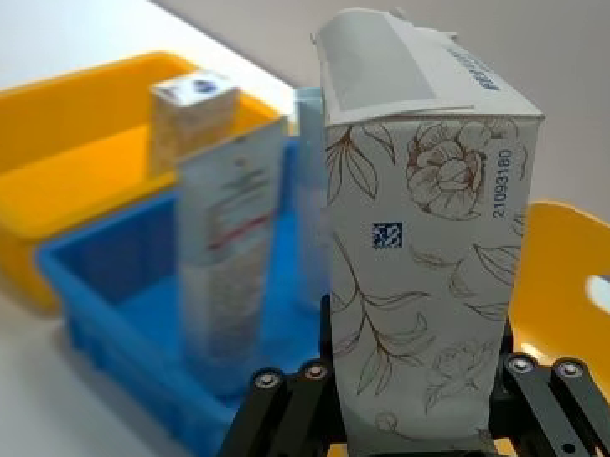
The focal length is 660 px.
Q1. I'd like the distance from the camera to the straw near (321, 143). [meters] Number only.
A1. not in frame

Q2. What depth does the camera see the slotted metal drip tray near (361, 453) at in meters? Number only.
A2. not in view

Q3. Is it point (297, 191) or point (41, 118) that's closer to the camera?
A3. point (297, 191)

Q4. In this image, which is closer: the whitish cardboard carton near (414, 265) or point (237, 139)?
A4. whitish cardboard carton near (414, 265)

